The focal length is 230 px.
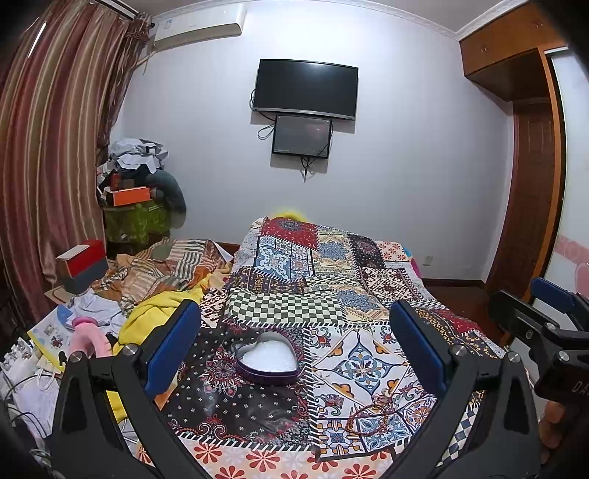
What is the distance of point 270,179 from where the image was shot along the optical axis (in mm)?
1622

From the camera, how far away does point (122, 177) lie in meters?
1.20

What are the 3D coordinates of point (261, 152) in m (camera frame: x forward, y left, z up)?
(1.559, 0.249, 0.617)

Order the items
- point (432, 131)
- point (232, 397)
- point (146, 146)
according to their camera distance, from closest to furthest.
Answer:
point (232, 397) < point (146, 146) < point (432, 131)

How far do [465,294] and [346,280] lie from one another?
1.84m

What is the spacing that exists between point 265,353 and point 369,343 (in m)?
0.20

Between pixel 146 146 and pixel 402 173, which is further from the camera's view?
pixel 402 173

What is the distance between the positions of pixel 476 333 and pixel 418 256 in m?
1.58

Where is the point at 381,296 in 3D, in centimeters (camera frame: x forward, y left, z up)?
(70.4, -28.7, -19.7)

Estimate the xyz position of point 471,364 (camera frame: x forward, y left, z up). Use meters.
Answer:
(0.051, -0.060, -0.044)

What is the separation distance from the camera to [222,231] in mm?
1761

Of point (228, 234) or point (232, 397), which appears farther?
point (228, 234)

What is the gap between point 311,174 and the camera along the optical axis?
1.60 m

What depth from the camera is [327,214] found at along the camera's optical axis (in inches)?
66.71

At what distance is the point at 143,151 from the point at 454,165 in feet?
8.07

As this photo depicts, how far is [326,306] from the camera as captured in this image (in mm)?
483

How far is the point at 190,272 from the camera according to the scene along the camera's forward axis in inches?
37.93

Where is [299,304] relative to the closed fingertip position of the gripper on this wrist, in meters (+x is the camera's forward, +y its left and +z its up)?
(0.357, -0.009, -0.113)

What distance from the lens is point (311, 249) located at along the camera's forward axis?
90.5cm

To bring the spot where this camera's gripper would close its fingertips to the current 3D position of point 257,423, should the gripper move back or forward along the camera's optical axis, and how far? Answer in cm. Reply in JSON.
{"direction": "forward", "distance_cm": 8.8}

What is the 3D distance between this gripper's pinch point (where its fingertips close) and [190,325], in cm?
6.2

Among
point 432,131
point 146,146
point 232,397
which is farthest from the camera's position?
point 432,131

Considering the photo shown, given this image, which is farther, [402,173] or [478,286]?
[478,286]

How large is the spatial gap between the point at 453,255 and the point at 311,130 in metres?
1.68

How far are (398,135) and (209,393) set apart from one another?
1.81 m

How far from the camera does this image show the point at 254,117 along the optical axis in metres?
1.48

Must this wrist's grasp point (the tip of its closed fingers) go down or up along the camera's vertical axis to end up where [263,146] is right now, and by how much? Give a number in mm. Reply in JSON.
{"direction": "up", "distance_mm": 694}
